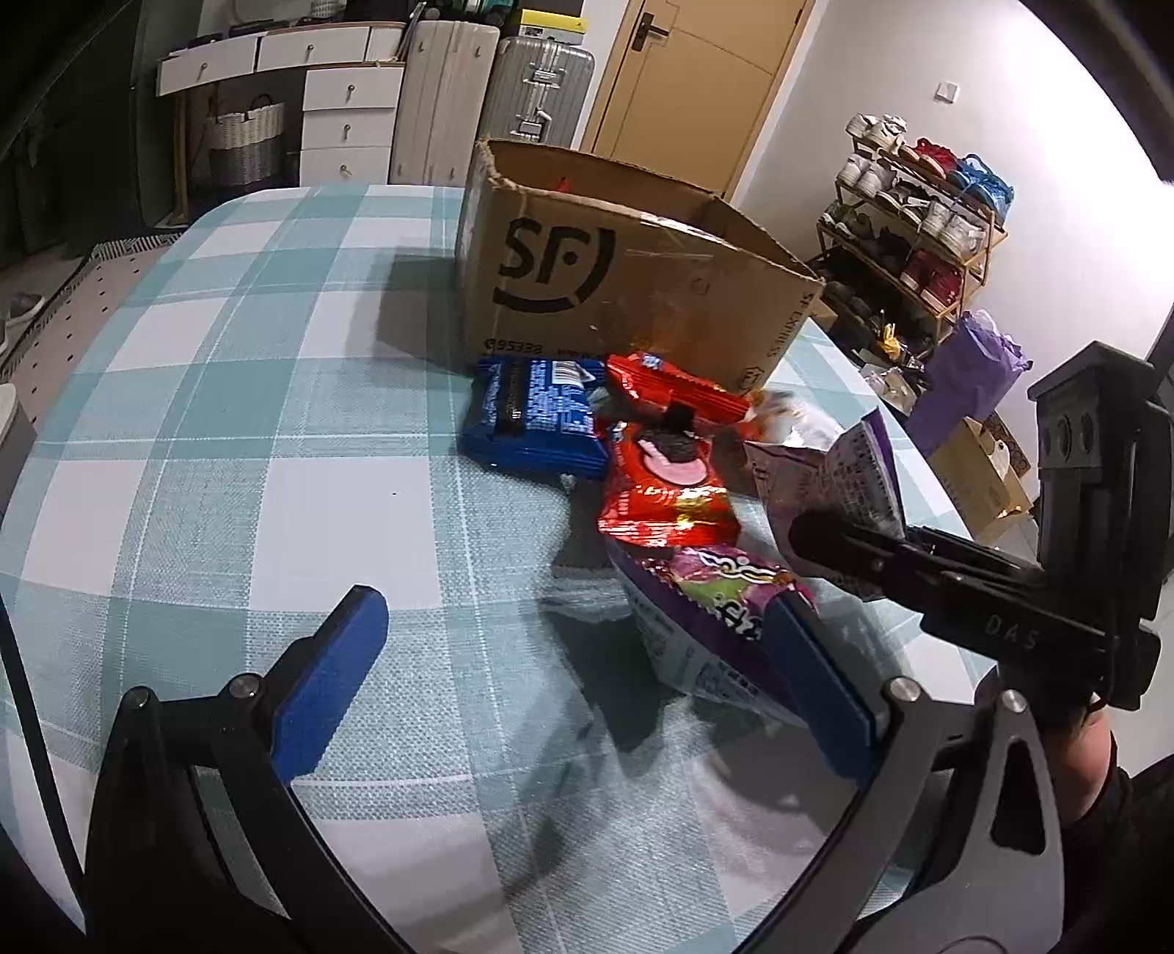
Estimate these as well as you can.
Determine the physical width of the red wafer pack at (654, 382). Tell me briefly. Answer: 1.0 in
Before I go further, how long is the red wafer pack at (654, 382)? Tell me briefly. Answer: around 2.6 in
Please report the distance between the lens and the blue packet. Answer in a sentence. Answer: The blue packet sits about 7.6 in away.
